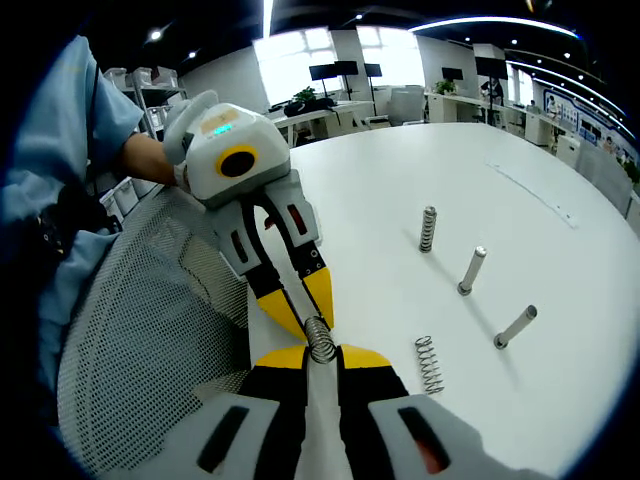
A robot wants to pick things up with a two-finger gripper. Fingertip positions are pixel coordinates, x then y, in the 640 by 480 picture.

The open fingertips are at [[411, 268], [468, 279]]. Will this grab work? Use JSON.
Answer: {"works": false, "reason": "finger_hits_object"}

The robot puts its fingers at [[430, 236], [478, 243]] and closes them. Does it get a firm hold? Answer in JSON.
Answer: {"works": false, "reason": "misses"}

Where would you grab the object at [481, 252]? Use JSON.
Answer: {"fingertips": [[459, 275], [483, 267]]}

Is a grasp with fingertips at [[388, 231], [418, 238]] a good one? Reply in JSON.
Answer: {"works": false, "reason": "misses"}

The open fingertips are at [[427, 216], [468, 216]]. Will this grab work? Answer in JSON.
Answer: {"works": false, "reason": "misses"}

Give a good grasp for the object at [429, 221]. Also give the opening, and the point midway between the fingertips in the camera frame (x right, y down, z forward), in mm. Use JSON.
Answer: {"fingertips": [[412, 228], [442, 233]], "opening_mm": 37, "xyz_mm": [122, -20, 228]}

